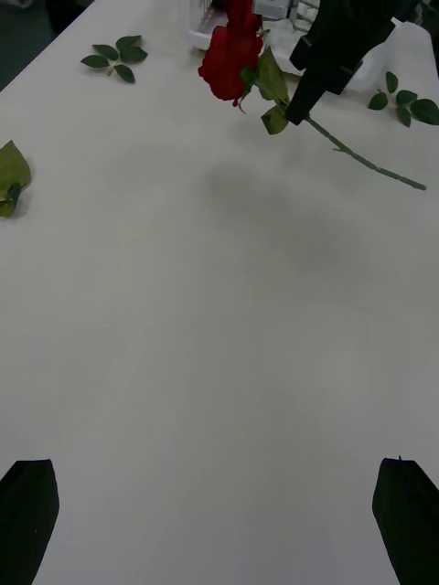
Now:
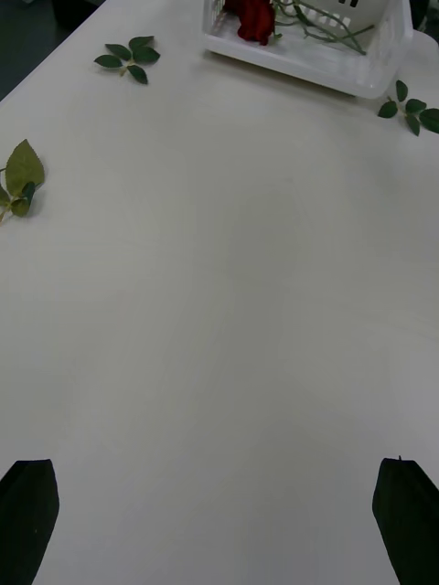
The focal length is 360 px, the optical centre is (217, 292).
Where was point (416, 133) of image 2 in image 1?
[407, 125]
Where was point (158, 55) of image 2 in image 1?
[146, 54]
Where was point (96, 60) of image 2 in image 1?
[83, 61]
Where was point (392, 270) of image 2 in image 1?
[382, 262]
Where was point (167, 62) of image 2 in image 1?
[155, 60]
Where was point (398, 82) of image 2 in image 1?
[388, 73]
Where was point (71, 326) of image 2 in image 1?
[57, 325]
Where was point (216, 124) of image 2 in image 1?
[203, 121]
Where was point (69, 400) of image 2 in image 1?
[54, 398]
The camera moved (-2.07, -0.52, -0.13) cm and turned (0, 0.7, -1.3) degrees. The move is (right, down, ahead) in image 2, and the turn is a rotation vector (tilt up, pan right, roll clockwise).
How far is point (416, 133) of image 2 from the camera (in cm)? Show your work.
In image 1: (407, 125)
Lens distortion: small
Corrected for the turn = (407, 125) rotated by (0, -0.7, 1.3) degrees = (405, 130)
Parallax in x = 405 - 416 = -11 px
Pixels from centre = 405 - 217 = 188 px
Depth = (focal length * move right - pixels from centre * move ahead) / parallax = (360 * (-2.07) - 188 * (-0.13)) / (-11) = (-745.2 - (-24.44)) / (-11) = -720.76 / (-11) = 65.5 cm
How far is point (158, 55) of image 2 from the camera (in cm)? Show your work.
In image 1: (146, 54)
Lens distortion: too large to triangulate
Depth by eye: about 62.8 cm
